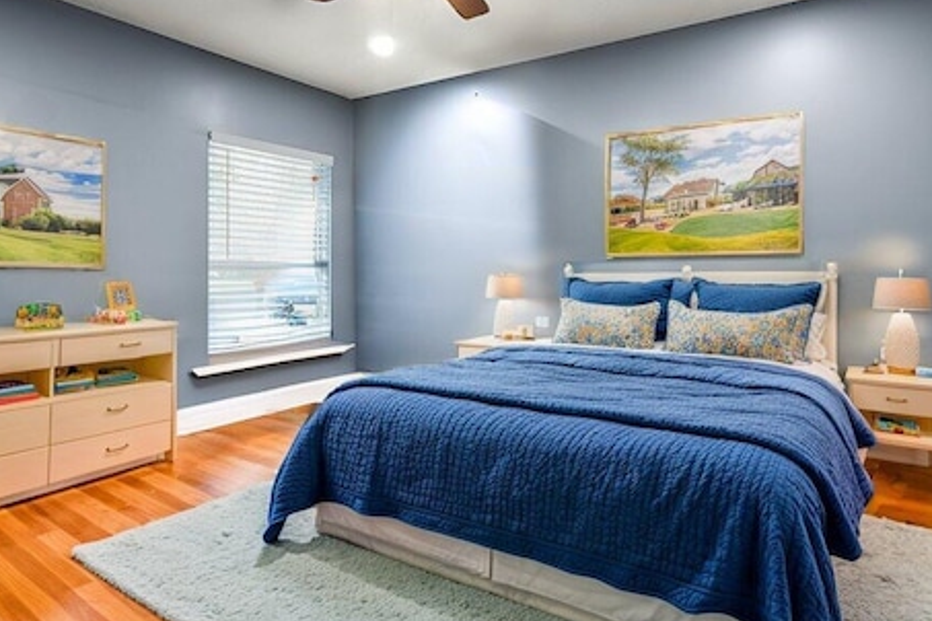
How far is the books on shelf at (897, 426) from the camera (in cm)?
301.4
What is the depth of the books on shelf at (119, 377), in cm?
326.6
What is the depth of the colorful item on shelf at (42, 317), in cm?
308.0
